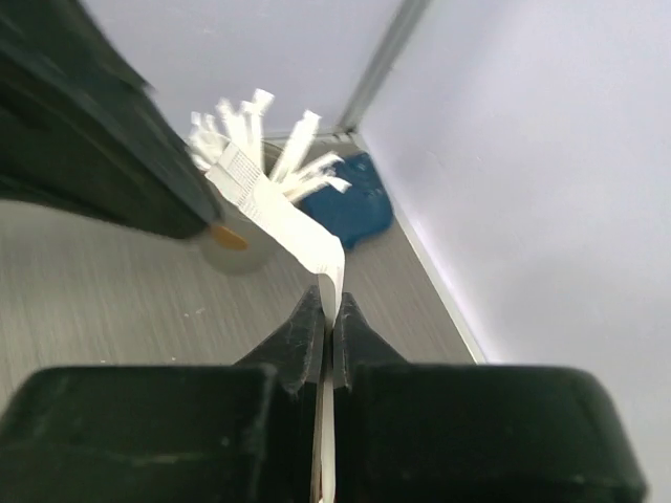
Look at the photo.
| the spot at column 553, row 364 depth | 57.6 cm. |
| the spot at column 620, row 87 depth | 44.4 cm. |
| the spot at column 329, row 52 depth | 66.0 cm. |
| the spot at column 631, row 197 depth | 45.5 cm. |
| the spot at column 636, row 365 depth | 48.6 cm. |
